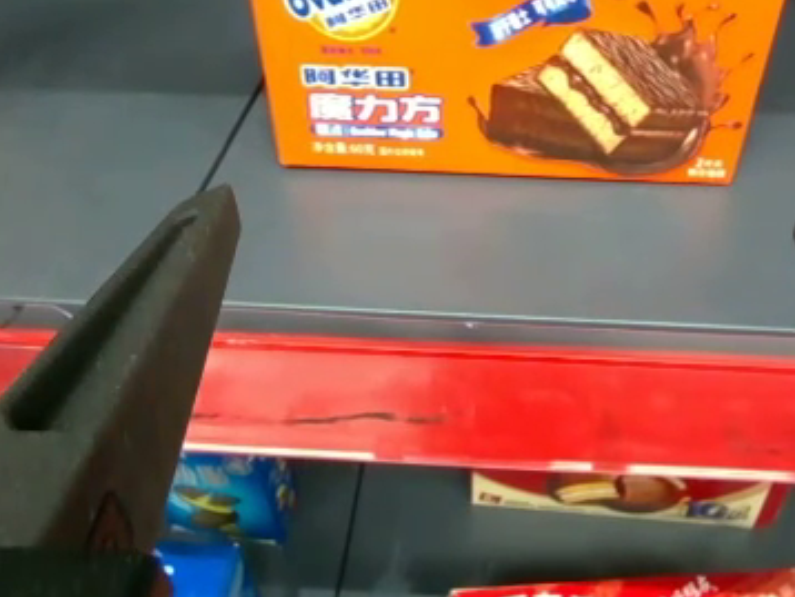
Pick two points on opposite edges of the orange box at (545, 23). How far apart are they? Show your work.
Real span ≈ 16.6 cm
Edge pixels: (254, 12), (773, 33)
Apparent span = √((773 - 254)² + (33 - 12)²) = 519 px
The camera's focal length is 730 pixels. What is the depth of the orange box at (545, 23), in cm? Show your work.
Distance = focal length × real span / apparent span = 730 × 16.6 / 519 = 23.3 cm
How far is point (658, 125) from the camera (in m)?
0.25
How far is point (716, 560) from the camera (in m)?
0.57
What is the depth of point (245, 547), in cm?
56.6
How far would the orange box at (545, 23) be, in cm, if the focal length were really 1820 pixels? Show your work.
Distance = focal length × real span / apparent span = 1820 × 16.6 / 519 = 58.2 cm
